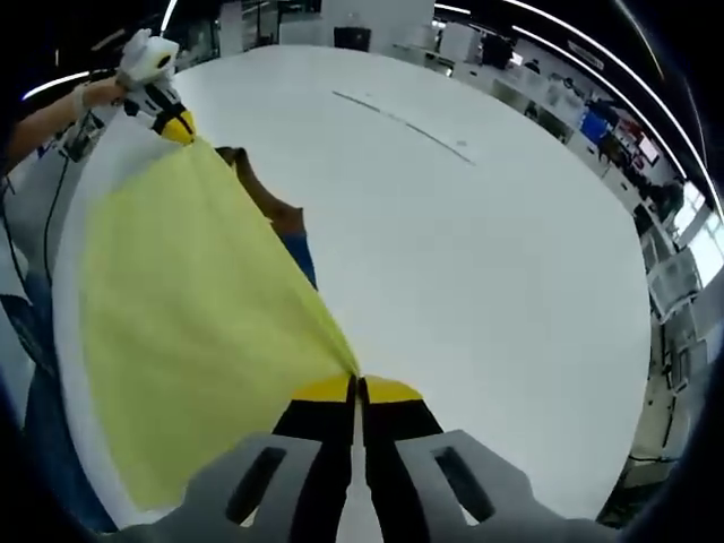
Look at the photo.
What's the spatial distance between point 427,238 and point 446,342? Report lengths in centimetres. A rough figure will do. Tell me briefly.
Estimated: 8 cm.
How far is point 528,265 to point 377,187? Report lengths in centimetres. A rough figure will do. Tell me briefly.
~16 cm
Point 195,427 is how far from the camera? Report lengths in centimetres. A rough figure will do. Tell me briefly.
Roughly 9 cm.
How far apart are point 201,169 and point 195,427 in real space, point to point? Report lengths in centimetres. A rough figure will do. Answer in a sentence.
It comes to 25 cm.
I need to know: is point 446,342 over 24 cm from the camera?
no
depth of point 444,230
Report lengths in centimetres. A rough figure will do. Tell me briefly.
About 19 cm from the camera.
how far away is point 201,169 from the camera in this shot
Report lengths in centimetres. A rough figure will do. Answer in a sentence.
The depth is 21 cm.
At what distance from the camera does point 528,265 appear? Report lengths in centimetres. A rough figure will do. Answer in a sentence.
It's roughly 18 cm from the lens.
